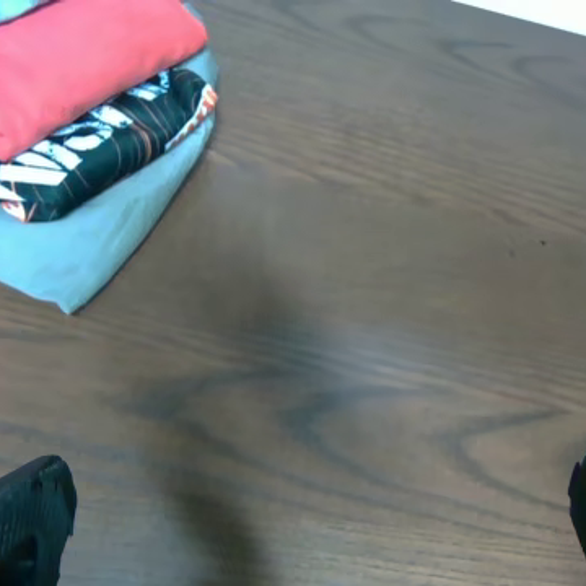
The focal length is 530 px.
- How far away is the black printed garment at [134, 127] from the hand's fingertips?
(1) 9 inches
(2) 21 inches
(3) 30 inches
(4) 14 inches
- (4) 14 inches
- 5 inches forward along the gripper axis — would that still leave it short of the fabric at [30, 72]?
(1) Yes
(2) No
- (1) Yes
- For alignment with the fabric at [30, 72], would you move the gripper left or right?
(1) left
(2) right
- (1) left
- In the camera's picture, would you move the gripper up or down to point at the fabric at [30, 72]?
(1) down
(2) up
- (2) up
